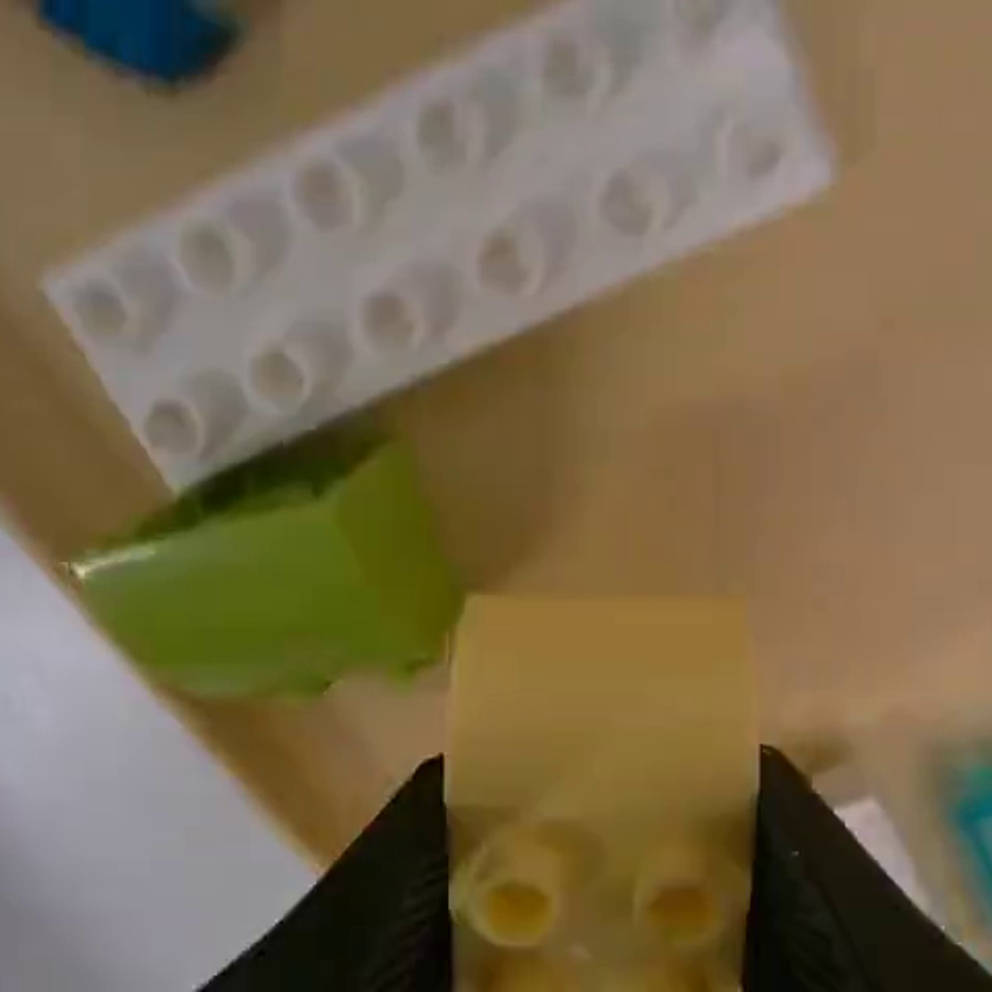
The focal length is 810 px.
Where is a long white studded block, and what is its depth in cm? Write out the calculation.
Position in the image: (606, 135)
Endpoints: (100, 373), (793, 50)
Size in the image = sqrt((793 - 100)^2 + (373 - 50)^2) = 765 px
Real size: about 9.8 cm
Depth = focal length * real size / size in the image = 810 * 9.8 / 765 = 10.4 cm
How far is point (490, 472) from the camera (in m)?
0.119
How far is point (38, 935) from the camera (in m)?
0.153
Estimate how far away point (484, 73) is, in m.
0.095
